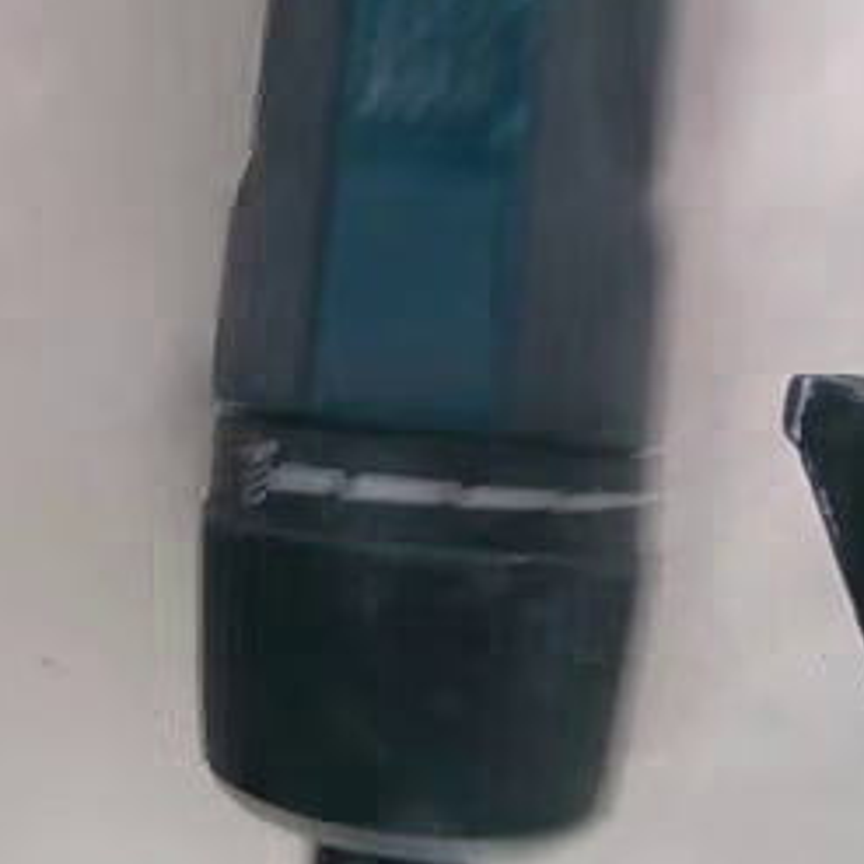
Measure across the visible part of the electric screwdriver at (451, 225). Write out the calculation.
Actual span ≈ 3.5 cm
Endpoints: (236, 210), (655, 241)
Span in pixels = sqrt((655 - 236)^2 + (241 - 210)^2) = 420 px
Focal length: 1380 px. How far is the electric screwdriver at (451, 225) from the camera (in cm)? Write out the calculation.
Distance from the camera = focal length * actual span / span in pixels = 1380 * 3.5 / 420 = 11.5 cm
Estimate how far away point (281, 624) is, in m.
0.11
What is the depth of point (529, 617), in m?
0.10
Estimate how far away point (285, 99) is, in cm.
11.3
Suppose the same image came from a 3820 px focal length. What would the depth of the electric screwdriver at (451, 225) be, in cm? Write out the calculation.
Distance from the camera = focal length * actual span / span in pixels = 3820 * 3.5 / 420 = 31.8 cm
